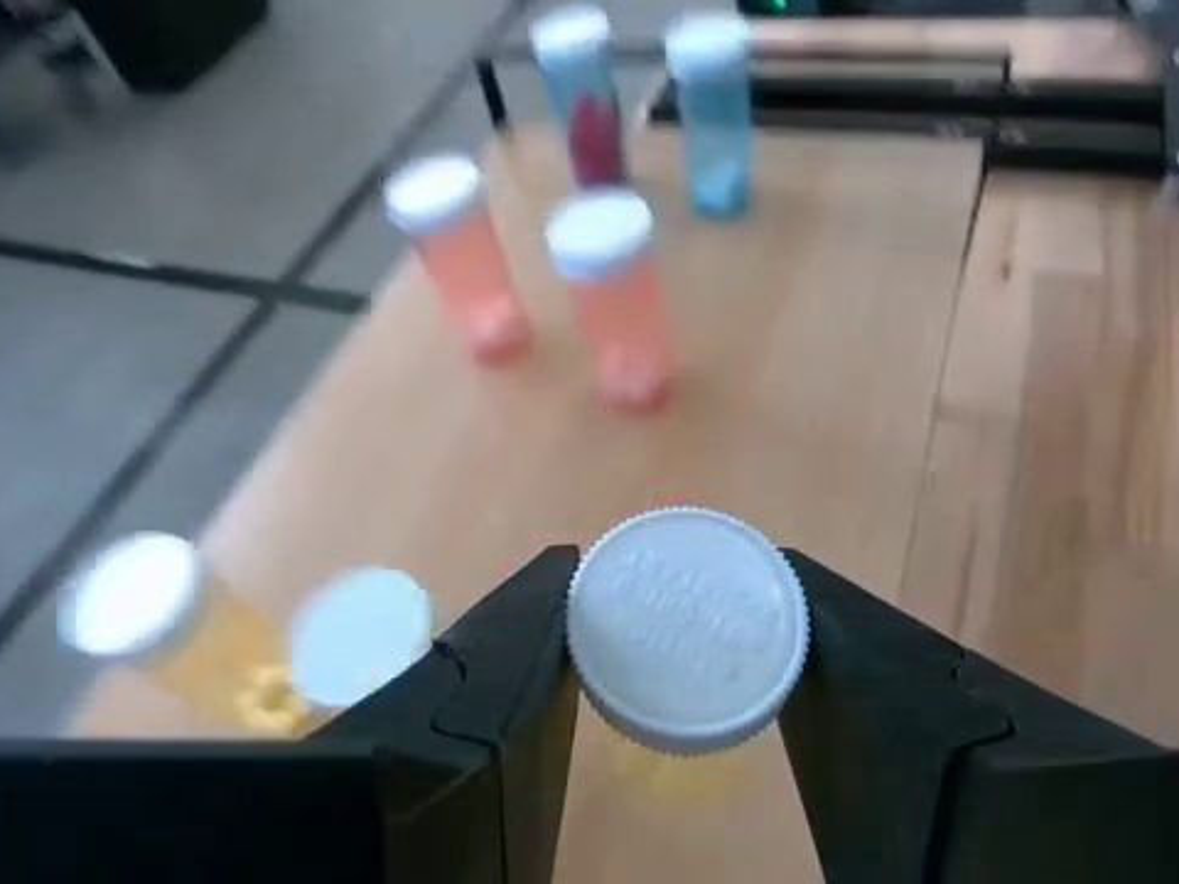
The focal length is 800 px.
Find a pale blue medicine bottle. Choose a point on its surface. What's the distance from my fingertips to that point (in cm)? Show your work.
Where the fingertips would meet: at (685, 587), depth ≈ 11.0 cm
Pale blue medicine bottle: at (708, 121), depth ≈ 25.4 cm
Forward = object depth − fingertip depth = 25.4 − 11.0 = 14.4 cm
Right of the fingertips ≈ 2.1 cm
Down from the fingertips ≈ -12.4 cm
Distance = √(forward² + right² + down²) = √(14.4² + 2.1² + (-12.4)²) = 19.1 cm
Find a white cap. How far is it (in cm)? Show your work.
Location: (686, 593)
Edges: (686, 509), (686, 752)
Span in the image = 752 − 509 = 243 px
Real span ≈ 2.6 cm
Distance from the camera = focal length × real span ÷ span in the image = 800 × 2.6 ÷ 243 = 8.6 cm
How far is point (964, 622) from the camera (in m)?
0.323
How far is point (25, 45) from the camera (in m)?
2.988
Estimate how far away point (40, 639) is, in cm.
141.8
